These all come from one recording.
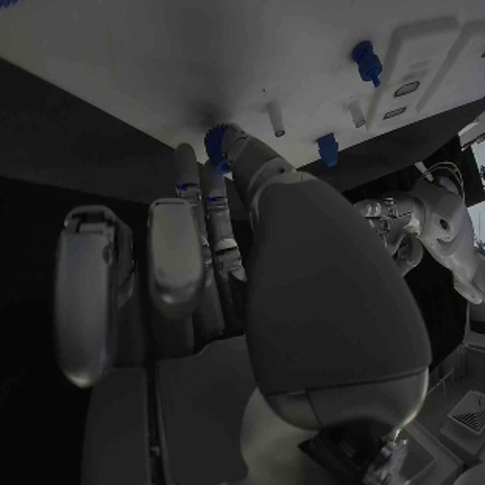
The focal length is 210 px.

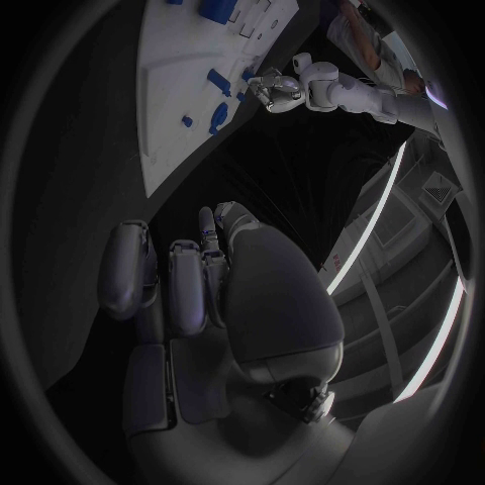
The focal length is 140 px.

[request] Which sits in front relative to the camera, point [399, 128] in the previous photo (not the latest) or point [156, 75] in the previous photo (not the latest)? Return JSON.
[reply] {"value": "point [156, 75] in the previous photo (not the latest)"}
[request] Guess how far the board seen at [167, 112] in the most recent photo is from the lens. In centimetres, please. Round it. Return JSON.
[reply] {"value_cm": 13}
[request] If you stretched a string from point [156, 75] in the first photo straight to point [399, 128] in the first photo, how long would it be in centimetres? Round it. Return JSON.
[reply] {"value_cm": 29}
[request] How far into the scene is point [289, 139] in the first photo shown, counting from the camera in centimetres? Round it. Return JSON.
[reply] {"value_cm": 18}
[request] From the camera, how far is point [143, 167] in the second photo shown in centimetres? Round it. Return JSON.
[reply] {"value_cm": 17}
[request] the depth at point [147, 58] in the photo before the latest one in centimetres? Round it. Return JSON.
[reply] {"value_cm": 7}
